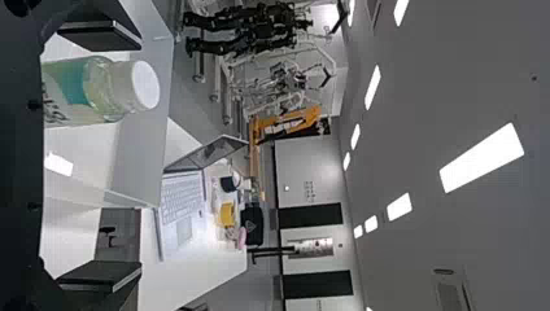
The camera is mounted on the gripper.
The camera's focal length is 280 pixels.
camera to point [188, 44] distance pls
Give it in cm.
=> 306.2 cm
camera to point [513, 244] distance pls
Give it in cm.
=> 224.9 cm
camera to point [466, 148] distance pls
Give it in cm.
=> 274.4 cm
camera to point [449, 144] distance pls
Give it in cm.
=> 304.0 cm
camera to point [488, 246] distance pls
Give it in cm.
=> 254.0 cm
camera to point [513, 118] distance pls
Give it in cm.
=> 213.9 cm
